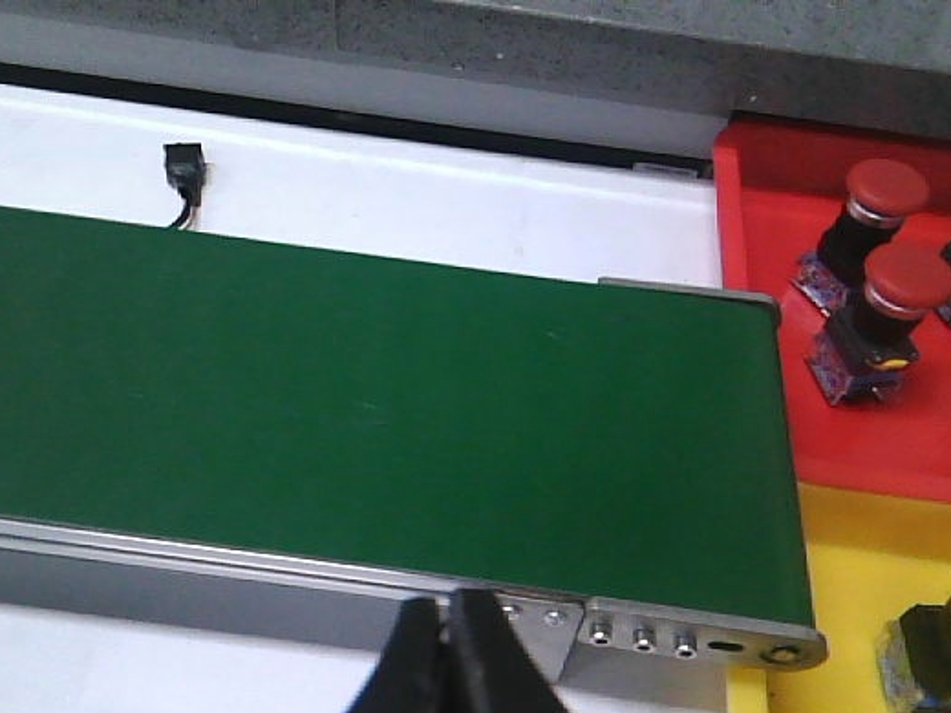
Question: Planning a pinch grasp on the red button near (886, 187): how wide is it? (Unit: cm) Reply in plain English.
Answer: 3.7 centimetres

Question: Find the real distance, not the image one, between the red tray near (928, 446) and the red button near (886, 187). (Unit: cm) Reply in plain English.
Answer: Looks like 12.4 centimetres.

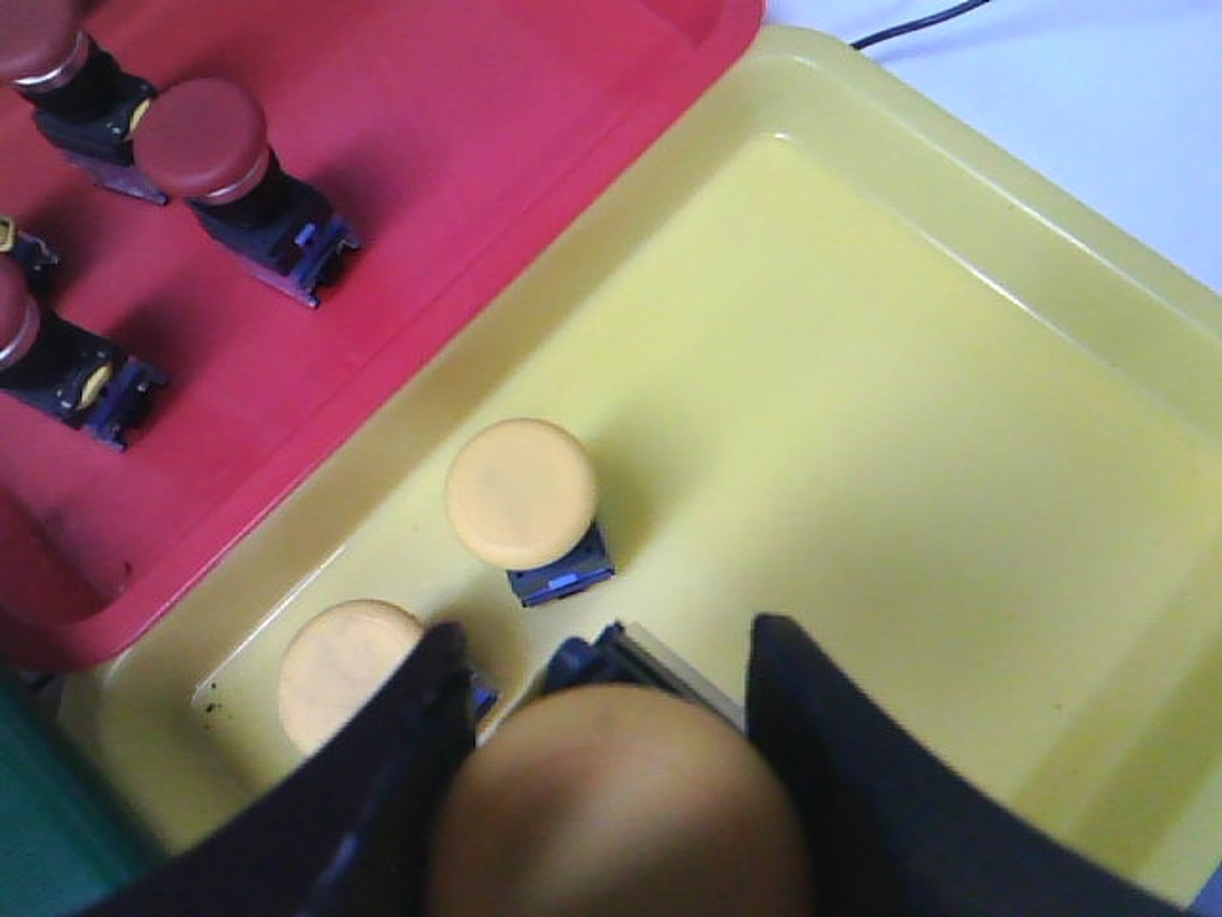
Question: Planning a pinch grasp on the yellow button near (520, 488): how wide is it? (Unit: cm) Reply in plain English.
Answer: 3.7 centimetres

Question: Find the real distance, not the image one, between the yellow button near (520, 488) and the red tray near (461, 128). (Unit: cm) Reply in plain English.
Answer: Looks like 17.8 centimetres.

